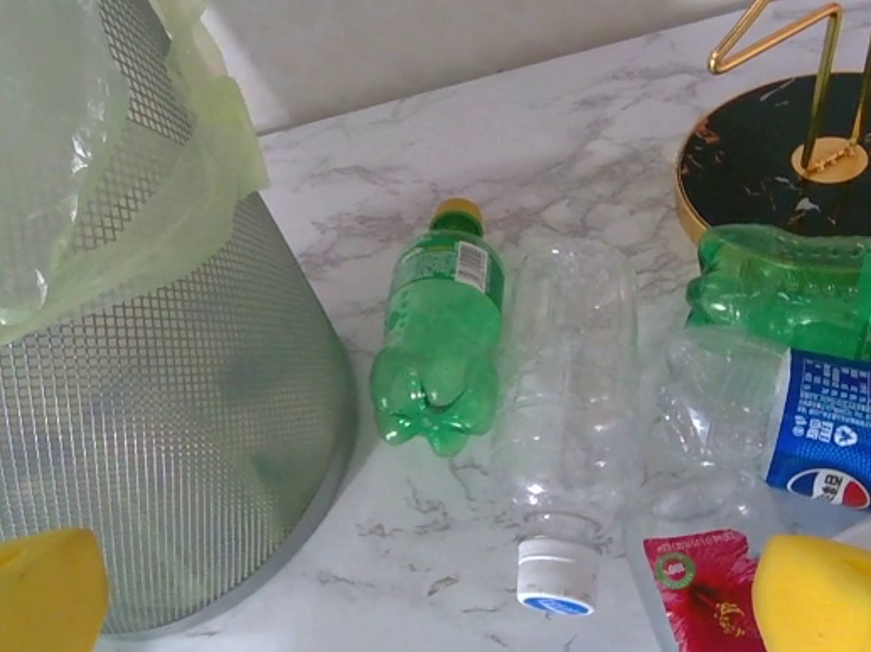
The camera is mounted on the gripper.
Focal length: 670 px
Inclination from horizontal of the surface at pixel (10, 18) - 77°
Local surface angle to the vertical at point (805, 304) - 55°
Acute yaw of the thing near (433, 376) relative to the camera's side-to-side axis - 83°
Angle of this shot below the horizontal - 49°
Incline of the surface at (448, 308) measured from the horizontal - 30°
